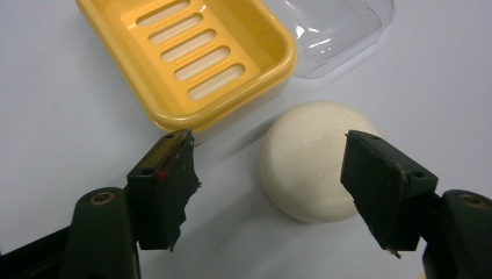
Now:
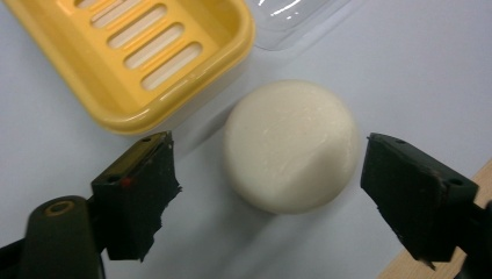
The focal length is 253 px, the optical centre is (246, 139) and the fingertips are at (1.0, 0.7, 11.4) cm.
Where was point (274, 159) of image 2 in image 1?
[312, 167]
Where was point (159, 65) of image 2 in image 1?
[205, 80]
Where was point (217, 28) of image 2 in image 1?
[260, 54]
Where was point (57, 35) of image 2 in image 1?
[122, 44]
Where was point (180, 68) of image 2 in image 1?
[222, 84]
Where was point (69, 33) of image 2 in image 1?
[129, 44]
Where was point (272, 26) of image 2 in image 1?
[307, 57]
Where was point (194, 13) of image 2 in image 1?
[240, 40]
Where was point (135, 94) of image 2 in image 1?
[181, 102]
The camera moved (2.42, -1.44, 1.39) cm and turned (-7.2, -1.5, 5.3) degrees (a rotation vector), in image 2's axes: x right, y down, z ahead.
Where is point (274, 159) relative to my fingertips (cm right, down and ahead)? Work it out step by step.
Same point in image 1: (312, 167)
Lens distortion: small
Corrected for the turn = (312, 167) rotated by (7.2, 1.5, -5.3) degrees = (320, 129)
Disparity in x = 320 - 274 = 46 px
Pixels from centre = 320 - 246 = 74 px
Depth = (focal length * move right - pixels from centre * move ahead) / disparity = (253 * 2.42 - 74 * 1.39) / 46 = (612.26 - 102.86) / 46 = 509.4 / 46 = 11.1 cm
Right of the camera = (x - centre x) * depth / focal length = (274 - 246) * 11.1 / 253 = 1.2 cm
Down from the camera = (y - centre y) * depth / focal length = (159 - 139) * 11.1 / 253 = 0.9 cm
Offset = (right, down, depth) - fingertips = (1.2, 0.9, 11.1) - (1.0, 0.7, 11.4) = (0.2, 0.2, -0.3) cm
If I closed now, would that point be between the fingertips? yes
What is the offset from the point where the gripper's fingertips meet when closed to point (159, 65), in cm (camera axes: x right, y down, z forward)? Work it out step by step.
Same point in image 1: (205, 80)
Lens distortion: small
Corrected for the turn = (205, 80) rotated by (7.2, 1.5, -5.3) degrees = (203, 50)
Disparity in x = 203 - 159 = 44 px
Pixels from centre = 203 - 246 = -43 px
Depth = (focal length * move right - pixels from centre * move ahead) / disparity = (253 * 2.42 - (-43) * 1.39) / 44 = (612.26 - (-59.77)) / 44 = 672.03 / 44 = 15.3 cm
Right of the camera = (x - centre x) * depth / focal length = (159 - 246) * 15.3 / 253 = -5.3 cm
Down from the camera = (y - centre y) * depth / focal length = (65 - 139) * 15.3 / 253 = -4.5 cm
Offset = (right, down, depth) - fingertips = (-5.3, -4.5, 15.3) - (1.0, 0.7, 11.4) = (-6.3, -5.2, 3.9) cm
If I closed now, would that point be between the fingertips? no
